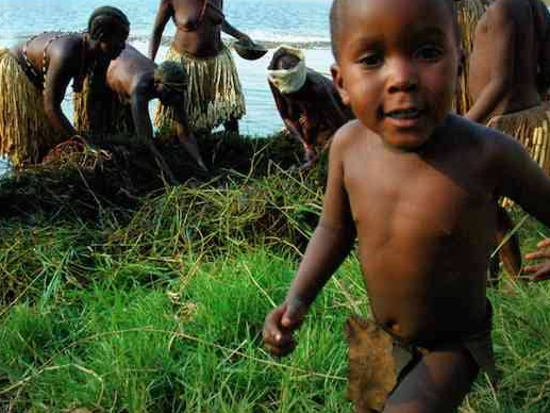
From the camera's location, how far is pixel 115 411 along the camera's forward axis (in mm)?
2199

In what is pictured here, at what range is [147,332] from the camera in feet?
8.11

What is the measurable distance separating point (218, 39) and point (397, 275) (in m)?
4.95

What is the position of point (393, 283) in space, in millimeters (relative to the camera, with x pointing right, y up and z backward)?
(255, -167, -1496)

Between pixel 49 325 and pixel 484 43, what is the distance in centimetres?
208

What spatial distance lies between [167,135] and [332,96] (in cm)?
135

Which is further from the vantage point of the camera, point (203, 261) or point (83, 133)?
point (83, 133)

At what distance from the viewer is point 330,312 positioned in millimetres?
2638

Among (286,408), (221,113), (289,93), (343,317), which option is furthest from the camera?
(221,113)

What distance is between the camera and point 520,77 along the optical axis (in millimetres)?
2834

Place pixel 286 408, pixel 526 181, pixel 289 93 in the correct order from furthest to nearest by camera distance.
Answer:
pixel 289 93, pixel 286 408, pixel 526 181

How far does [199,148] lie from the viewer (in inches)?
207

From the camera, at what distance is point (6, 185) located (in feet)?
13.1

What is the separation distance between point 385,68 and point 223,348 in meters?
1.33

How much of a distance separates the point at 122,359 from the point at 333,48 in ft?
4.54

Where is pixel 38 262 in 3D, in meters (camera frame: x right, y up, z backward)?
(-1.12, -0.27, -3.13)

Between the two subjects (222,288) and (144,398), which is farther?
(222,288)

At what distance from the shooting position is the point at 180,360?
7.78ft

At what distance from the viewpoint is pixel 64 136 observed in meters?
4.92

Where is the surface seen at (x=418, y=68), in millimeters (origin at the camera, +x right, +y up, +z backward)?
(265, 256, -1257)

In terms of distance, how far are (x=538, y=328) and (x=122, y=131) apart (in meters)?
3.81

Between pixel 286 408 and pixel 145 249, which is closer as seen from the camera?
pixel 286 408

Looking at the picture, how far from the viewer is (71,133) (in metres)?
4.78
